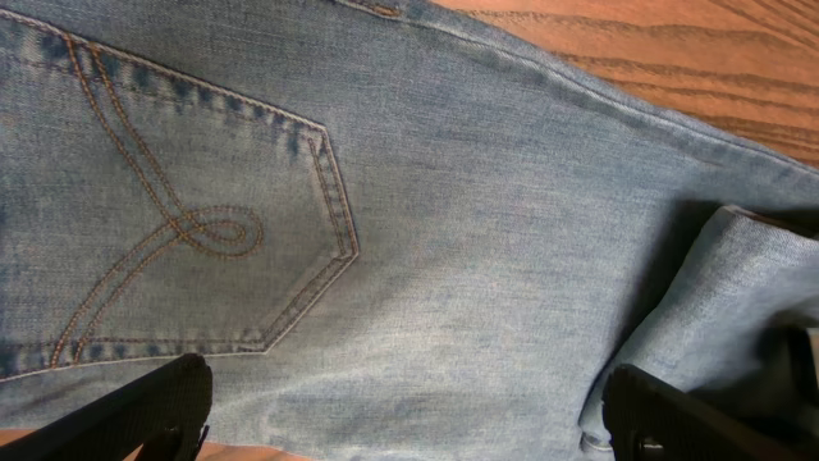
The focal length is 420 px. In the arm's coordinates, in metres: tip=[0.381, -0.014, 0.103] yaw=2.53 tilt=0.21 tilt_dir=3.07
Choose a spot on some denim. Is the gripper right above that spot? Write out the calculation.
Denim: pixel (337, 197)
Going straight down, the gripper lands at: (366, 223)
Gap right in the image ≈ -0.013 m
Gap up in the image ≈ 0.013 m
Image right, in the arm's axes = (cos(yaw), sin(yaw)) = (cos(2.53), sin(2.53)) = (-0.819, 0.574)
Image up, in the arm's axes = (-sin(yaw), cos(yaw)) = (-0.574, -0.819)
Move = gap right × image right + gap up × image up = -0.013 × (-0.819, 0.574) + 0.013 × (-0.574, -0.819) = (0.003, -0.018) m
New position = tip + move = (0.381, -0.014) + (0.003, -0.018) = (0.384, -0.032) m
Length of the move = √(0.003² + (-0.018)²) = 0.018 m
Lined up (within 0.02 m)? 0.018 < 0.02, so yes
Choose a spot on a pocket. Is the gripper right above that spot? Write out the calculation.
Pocket: pixel (177, 232)
Going straight down, the gripper lands at: (366, 223)
Gap right in the image ≈ -0.085 m
Gap up in the image ≈ 0.001 m
Image right, in the arm's axes = (cos(yaw), sin(yaw)) = (cos(2.53), sin(2.53)) = (-0.819, 0.574)
Image up, in the arm's axes = (-sin(yaw), cos(yaw)) = (-0.574, -0.819)
Move = gap right × image right + gap up × image up = -0.085 × (-0.819, 0.574) + 0.001 × (-0.574, -0.819) = (0.069, -0.050) m
New position = tip + move = (0.381, -0.014) + (0.069, -0.050) = (0.450, -0.064) m
Length of the move = √(0.069² + (-0.050)²) = 0.085 m
Lined up (within 0.02 m)? 0.085 ≥ 0.02, so no
